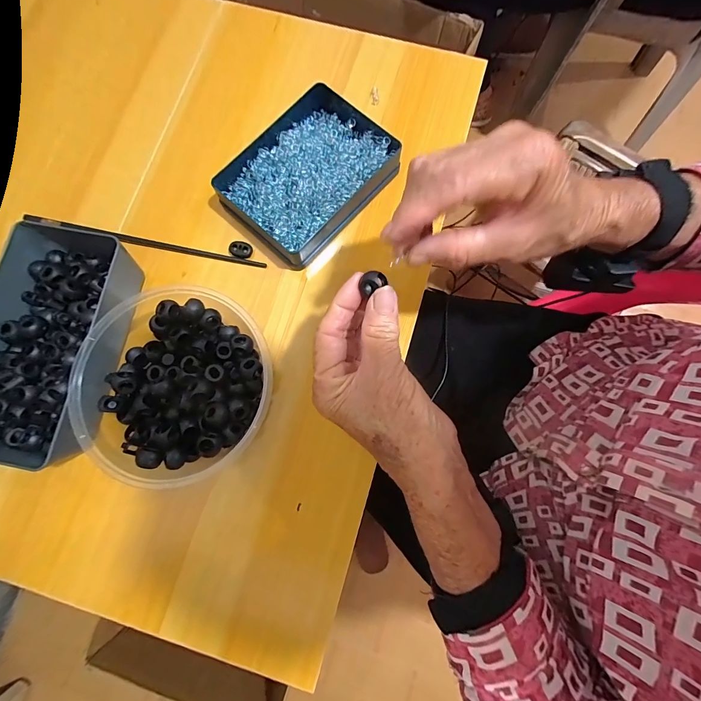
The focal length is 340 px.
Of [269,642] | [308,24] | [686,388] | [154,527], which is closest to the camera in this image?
[686,388]

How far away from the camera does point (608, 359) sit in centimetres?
32.8

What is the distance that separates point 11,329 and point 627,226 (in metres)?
0.458

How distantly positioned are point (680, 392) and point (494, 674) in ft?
0.684

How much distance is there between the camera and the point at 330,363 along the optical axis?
0.221 metres

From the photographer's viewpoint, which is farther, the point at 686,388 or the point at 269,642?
the point at 269,642

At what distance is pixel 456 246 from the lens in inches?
7.94

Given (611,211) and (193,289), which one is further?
(193,289)

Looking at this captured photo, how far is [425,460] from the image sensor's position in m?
0.194

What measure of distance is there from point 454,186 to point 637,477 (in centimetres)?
20.3

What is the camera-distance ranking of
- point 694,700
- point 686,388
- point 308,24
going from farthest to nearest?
point 308,24 > point 686,388 > point 694,700

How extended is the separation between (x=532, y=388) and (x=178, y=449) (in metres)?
0.332

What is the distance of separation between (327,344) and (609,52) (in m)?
1.287

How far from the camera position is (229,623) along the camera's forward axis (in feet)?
0.858

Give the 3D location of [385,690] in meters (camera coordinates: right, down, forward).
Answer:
(0.068, 0.676, 0.686)

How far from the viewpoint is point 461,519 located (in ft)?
0.667

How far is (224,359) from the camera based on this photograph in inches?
10.99

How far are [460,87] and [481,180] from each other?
0.994 ft

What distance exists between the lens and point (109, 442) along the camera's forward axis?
11.40 inches

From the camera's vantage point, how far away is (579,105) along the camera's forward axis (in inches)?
39.10

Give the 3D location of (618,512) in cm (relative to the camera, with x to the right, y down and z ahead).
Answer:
(16.7, 10.2, 21.7)

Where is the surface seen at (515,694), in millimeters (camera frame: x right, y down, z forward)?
(95, 198, 200)

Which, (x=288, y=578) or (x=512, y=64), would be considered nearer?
(x=288, y=578)
